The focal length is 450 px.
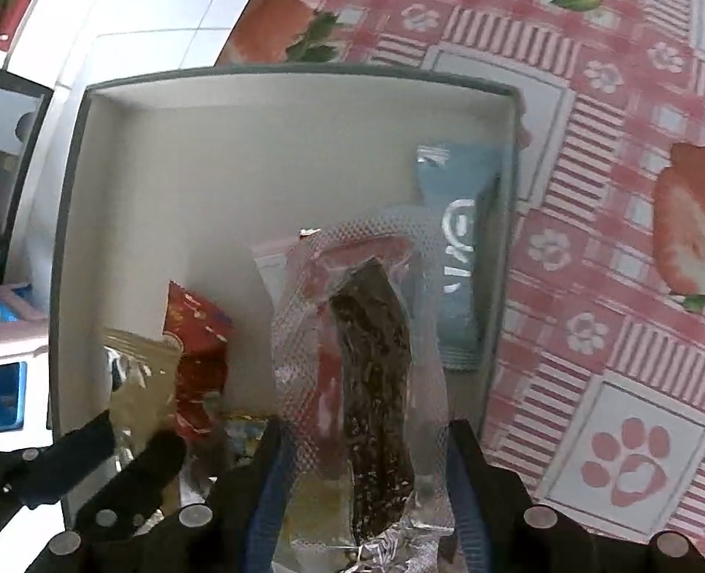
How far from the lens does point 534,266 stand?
0.184 metres

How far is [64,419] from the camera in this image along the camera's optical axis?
19.6 centimetres

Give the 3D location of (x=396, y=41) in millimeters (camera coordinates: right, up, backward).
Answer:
(21, 123, -202)

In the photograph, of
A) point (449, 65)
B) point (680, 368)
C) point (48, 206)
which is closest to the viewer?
point (680, 368)

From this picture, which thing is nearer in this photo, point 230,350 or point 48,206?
point 230,350

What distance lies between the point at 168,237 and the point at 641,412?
23.7cm

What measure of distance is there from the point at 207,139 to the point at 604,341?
0.676 feet

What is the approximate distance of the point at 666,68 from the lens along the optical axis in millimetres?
163

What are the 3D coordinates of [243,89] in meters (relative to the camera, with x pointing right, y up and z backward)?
(-0.049, 0.089, -0.186)

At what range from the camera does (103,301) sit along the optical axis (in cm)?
21.3

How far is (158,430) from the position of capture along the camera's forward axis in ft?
0.507

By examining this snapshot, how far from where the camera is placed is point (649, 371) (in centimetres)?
16.7

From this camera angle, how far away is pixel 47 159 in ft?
3.395

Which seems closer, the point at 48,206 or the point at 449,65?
the point at 449,65

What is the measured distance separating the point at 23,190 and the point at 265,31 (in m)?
1.188

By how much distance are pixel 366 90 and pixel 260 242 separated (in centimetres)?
8.1

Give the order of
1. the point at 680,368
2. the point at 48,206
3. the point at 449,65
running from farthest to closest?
1. the point at 48,206
2. the point at 449,65
3. the point at 680,368

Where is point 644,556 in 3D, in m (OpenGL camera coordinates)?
(0.055, -0.050, -0.060)

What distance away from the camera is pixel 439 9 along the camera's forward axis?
197 millimetres

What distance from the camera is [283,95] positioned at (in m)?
0.190

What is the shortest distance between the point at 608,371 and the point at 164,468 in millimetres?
183

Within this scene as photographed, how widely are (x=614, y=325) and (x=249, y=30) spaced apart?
22.9 centimetres

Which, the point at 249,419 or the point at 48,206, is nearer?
the point at 249,419
